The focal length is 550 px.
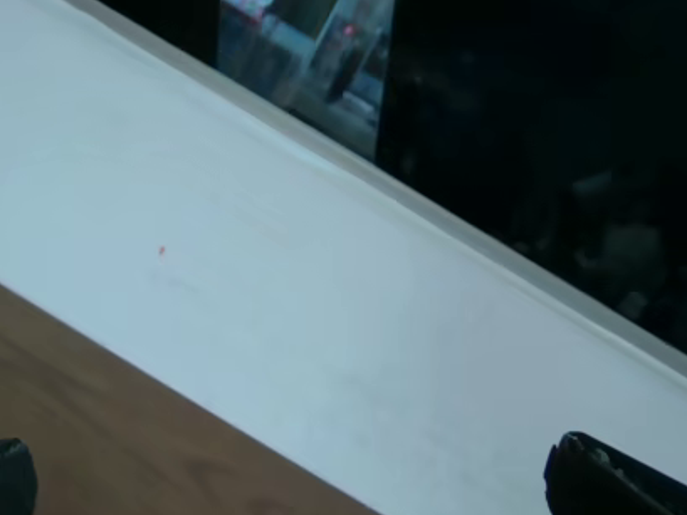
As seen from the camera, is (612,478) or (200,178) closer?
(612,478)

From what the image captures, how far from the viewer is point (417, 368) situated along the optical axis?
0.654 m

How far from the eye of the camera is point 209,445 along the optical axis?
2.144ft

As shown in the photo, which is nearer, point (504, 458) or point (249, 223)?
point (249, 223)

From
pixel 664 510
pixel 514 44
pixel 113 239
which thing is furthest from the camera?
pixel 113 239

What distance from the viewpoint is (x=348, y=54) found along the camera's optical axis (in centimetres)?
61.0

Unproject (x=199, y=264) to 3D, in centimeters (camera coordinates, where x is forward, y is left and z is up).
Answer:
(64.4, 17.5, -0.8)

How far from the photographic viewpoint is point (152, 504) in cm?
54.2

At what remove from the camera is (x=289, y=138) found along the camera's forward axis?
1.958 ft

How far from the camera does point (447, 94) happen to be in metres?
0.618

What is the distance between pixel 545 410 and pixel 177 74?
0.566 m

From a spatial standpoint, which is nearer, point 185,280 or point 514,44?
point 514,44

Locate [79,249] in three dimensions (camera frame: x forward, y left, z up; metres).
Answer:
(0.658, 0.332, 0.011)

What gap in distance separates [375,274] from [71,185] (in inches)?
14.92

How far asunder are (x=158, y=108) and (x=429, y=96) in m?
0.301

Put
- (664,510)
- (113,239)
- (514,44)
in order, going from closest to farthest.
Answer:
(664,510) → (514,44) → (113,239)

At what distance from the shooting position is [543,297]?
618 mm

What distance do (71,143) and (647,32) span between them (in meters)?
0.636

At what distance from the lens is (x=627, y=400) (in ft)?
2.108

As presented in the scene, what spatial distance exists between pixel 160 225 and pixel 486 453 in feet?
1.588

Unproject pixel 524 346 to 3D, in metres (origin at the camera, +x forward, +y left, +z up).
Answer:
(0.633, -0.202, -0.101)

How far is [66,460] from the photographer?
0.526 metres

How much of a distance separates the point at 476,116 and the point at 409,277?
19.3 centimetres
